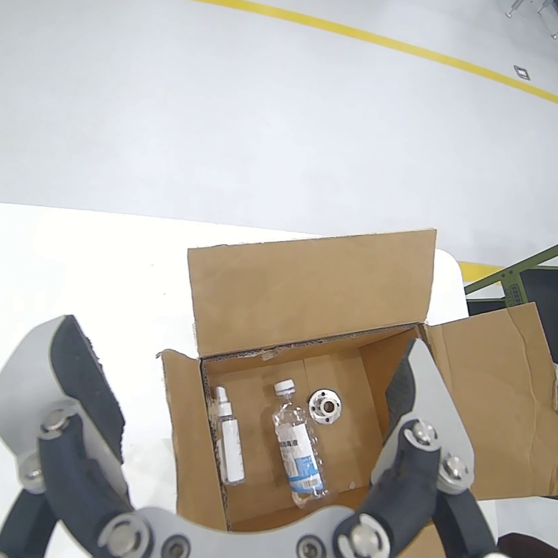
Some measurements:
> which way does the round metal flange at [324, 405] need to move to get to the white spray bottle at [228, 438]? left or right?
left
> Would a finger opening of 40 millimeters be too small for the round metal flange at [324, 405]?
yes
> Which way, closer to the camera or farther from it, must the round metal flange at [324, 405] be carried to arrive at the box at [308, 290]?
closer
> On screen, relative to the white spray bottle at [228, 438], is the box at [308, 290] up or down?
up
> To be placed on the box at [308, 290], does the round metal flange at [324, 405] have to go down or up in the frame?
up
